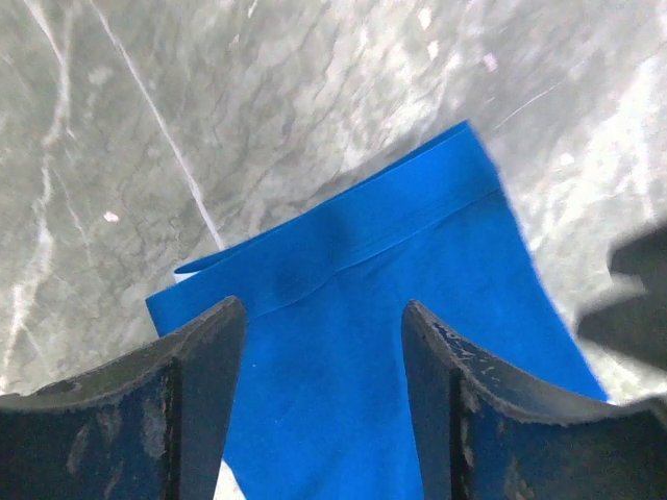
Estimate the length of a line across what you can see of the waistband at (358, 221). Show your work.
Actual span ≈ 17.0 cm
Edge pixels: (155, 326), (487, 156)
Apparent span = sqrt((487 - 155)^2 + (326 - 156)^2) = 373 px
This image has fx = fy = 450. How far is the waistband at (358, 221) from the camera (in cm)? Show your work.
Depth = focal length * actual span / apparent span = 450 * 17.0 / 373 = 20.5 cm
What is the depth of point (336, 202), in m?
0.202
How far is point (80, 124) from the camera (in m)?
0.172
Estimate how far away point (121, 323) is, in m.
0.182
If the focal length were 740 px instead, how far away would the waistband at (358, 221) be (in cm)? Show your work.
Depth = focal length * actual span / apparent span = 740 * 17.0 / 373 = 33.7 cm
